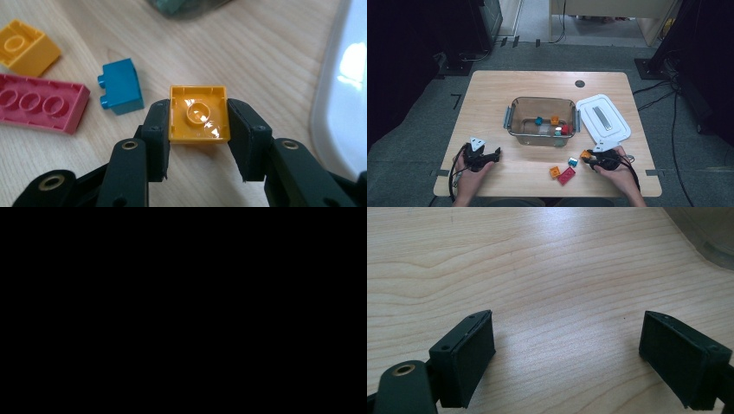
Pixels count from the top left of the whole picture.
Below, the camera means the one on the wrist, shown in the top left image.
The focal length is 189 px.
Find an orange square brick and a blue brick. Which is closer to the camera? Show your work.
Orange square brick: at (198, 120), depth: about 9.0 cm
Blue brick: at (121, 86), depth: about 11.6 cm
Comparison: 9.0 < 11.6
Answer: orange square brick
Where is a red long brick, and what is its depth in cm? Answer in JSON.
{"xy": [40, 107], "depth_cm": 11.8}
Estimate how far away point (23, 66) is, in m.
0.12
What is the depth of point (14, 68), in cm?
11.8
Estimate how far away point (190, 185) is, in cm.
10.4
